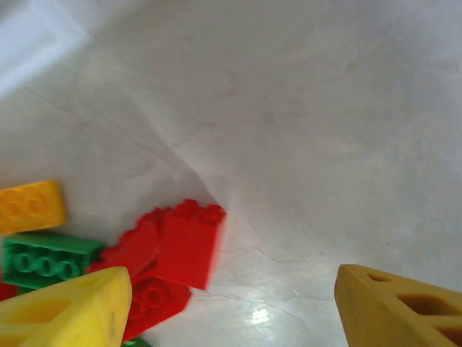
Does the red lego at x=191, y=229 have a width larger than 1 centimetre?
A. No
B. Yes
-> B.
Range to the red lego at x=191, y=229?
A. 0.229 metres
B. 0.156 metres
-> B.
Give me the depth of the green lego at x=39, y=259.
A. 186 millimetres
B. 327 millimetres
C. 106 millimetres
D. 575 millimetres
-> A.
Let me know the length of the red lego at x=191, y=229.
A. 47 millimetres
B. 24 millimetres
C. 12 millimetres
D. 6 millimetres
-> A.
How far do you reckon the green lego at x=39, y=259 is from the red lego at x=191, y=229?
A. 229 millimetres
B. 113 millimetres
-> B.
